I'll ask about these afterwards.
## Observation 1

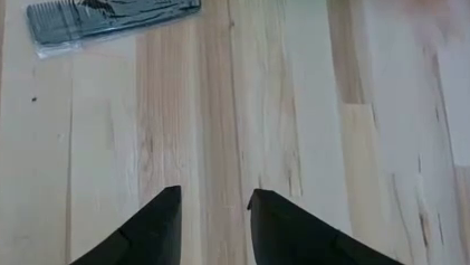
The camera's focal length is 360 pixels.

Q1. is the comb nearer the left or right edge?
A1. left

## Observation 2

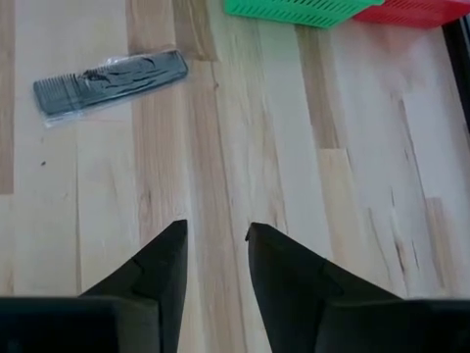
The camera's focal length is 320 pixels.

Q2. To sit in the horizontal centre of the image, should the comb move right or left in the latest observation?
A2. right

